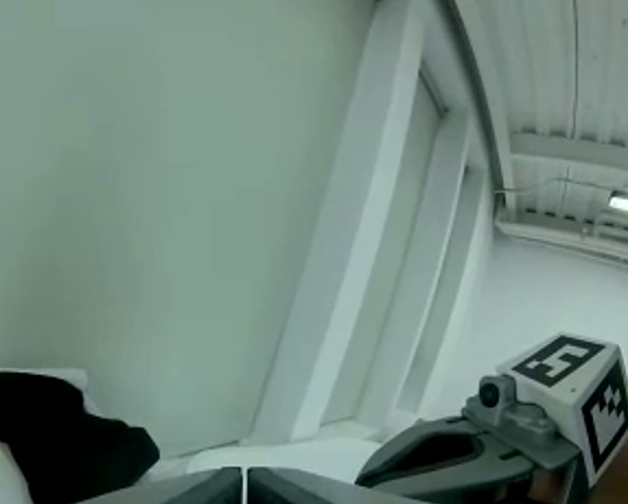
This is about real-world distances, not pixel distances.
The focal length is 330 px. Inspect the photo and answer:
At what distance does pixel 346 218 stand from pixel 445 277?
5.853ft

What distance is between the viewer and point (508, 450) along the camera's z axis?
18.3cm

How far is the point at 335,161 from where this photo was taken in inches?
51.72

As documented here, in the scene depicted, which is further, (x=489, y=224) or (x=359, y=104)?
(x=489, y=224)

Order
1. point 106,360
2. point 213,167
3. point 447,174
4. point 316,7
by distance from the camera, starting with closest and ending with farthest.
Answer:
point 106,360, point 213,167, point 316,7, point 447,174

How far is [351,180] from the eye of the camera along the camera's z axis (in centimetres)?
126.8

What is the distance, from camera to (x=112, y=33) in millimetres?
575

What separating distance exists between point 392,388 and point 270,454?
114.6cm

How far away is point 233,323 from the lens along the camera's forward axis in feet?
3.261

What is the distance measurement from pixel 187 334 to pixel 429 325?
7.346 ft

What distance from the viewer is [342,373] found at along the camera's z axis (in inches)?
66.26

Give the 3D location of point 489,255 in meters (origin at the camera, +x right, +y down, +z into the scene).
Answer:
(1.986, -0.003, 3.725)

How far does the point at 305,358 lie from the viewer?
3.803ft

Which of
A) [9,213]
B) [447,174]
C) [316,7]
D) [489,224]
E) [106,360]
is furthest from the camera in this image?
[489,224]

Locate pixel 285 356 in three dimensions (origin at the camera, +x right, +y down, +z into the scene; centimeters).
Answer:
(-9.8, 38.6, 119.2)

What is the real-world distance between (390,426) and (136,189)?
1.967m

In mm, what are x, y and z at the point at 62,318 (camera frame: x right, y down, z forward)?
(-526, 128, 558)

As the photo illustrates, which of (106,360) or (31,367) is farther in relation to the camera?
(106,360)

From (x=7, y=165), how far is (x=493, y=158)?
10.858ft

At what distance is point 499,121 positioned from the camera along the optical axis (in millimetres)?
2296

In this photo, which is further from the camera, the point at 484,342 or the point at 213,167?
the point at 484,342

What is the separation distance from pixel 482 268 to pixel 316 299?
2.915m

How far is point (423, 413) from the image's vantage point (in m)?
2.637
